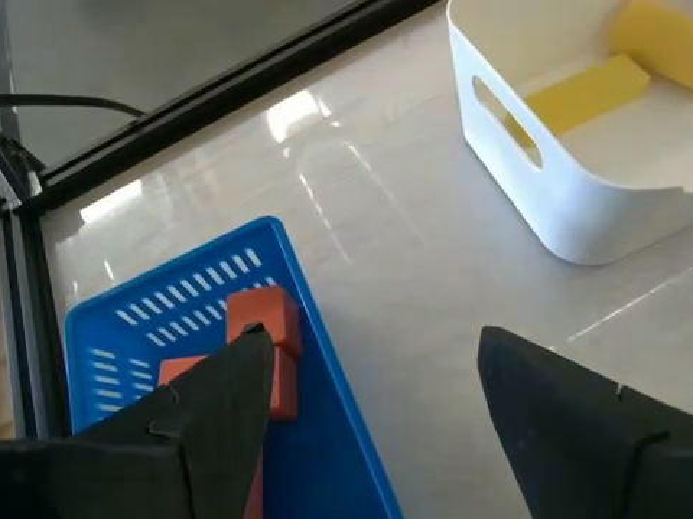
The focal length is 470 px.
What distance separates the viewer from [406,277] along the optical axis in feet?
0.843

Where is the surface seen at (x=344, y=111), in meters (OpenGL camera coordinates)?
(-0.002, 0.101, -0.319)

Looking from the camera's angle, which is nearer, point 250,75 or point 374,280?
point 374,280

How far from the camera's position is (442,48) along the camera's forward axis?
32.8cm

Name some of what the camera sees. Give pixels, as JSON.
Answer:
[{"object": "perforated blue plastic bin", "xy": [332, 374]}, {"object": "smooth white plastic bin", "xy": [592, 172]}]

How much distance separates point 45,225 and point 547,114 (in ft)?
1.120

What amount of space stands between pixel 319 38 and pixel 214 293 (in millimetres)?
208

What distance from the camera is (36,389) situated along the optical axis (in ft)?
0.824

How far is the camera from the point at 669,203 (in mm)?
184

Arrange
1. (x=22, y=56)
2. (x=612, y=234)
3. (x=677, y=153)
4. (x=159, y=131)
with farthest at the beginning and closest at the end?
(x=22, y=56), (x=159, y=131), (x=677, y=153), (x=612, y=234)

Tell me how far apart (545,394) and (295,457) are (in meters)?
0.173

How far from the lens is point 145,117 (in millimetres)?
334

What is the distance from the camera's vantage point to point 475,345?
23.3 centimetres

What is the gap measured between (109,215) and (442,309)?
23.6 centimetres

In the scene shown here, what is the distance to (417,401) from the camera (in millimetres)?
227

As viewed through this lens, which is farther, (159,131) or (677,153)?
(159,131)

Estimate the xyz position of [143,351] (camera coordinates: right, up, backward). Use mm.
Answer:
(-107, -49, -244)

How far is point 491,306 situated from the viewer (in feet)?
0.789
